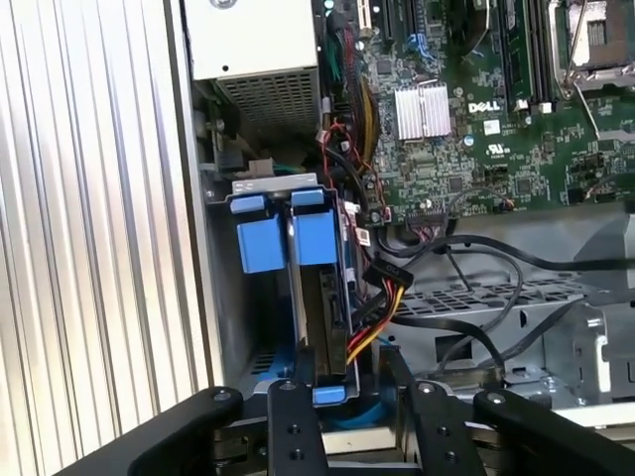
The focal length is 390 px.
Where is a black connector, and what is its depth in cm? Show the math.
Pixel: (380, 270)
Edge pixels: (368, 268), (410, 286)
Size in the image = √((410 − 368)² + (286 − 268)²) = 46 px
Physical size ≈ 2.3 cm
Depth = focal length × physical size ÷ size in the image = 390 × 2.3 ÷ 46 = 19.5 cm
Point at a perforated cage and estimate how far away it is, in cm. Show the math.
Pixel: (281, 103)
Edge pixels: (240, 107), (319, 99)
Size in the image = √((319 − 240)² + (107 − 99)²) = 79 px
Physical size ≈ 4.9 cm
Depth = focal length × physical size ÷ size in the image = 390 × 4.9 ÷ 79 = 24.2 cm
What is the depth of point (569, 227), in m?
0.352
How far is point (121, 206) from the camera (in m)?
0.361
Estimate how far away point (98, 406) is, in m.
0.363
